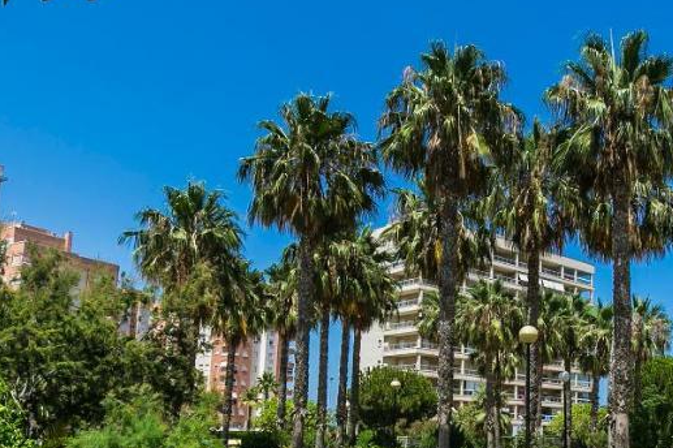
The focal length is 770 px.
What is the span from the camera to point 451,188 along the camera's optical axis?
2405cm

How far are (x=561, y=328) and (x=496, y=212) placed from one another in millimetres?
15691

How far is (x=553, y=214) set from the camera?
2678cm

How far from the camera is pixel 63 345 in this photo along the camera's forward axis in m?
23.9

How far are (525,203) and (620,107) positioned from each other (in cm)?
509

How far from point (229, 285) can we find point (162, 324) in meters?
4.44

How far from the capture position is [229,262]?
1441 inches

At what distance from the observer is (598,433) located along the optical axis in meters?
30.2

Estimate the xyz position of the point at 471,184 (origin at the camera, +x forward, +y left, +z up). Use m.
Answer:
(23.98, -4.36, 1.18)

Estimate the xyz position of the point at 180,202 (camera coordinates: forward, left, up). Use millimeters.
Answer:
(35679, 6424, 725)

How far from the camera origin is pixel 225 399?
146 feet

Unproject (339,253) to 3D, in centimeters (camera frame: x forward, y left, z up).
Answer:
(3387, -35, -139)

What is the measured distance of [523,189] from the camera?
26424 millimetres

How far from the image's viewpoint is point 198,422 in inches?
542

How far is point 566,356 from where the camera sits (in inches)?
1603

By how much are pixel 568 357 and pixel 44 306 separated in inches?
1056
